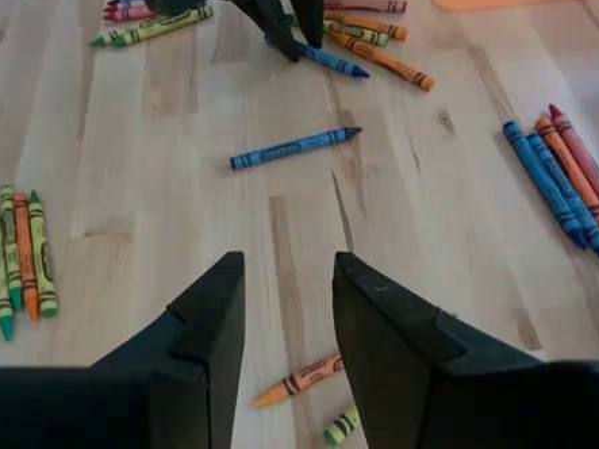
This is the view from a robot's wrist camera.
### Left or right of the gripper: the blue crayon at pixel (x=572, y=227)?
right

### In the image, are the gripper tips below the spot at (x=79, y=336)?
no

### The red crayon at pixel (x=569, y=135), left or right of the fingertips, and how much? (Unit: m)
right by 0.188 m

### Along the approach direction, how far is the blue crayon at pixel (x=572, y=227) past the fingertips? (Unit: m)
0.131 m

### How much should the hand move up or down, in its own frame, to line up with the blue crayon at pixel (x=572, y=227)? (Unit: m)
down by 0.044 m

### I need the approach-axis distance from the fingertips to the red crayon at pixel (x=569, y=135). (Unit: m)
0.179 m

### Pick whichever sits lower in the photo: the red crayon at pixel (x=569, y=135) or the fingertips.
the fingertips

